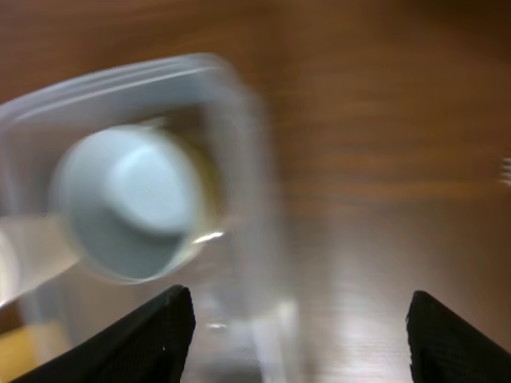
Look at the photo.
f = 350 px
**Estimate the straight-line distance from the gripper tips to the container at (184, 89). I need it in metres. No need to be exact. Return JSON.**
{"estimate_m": 0.26}

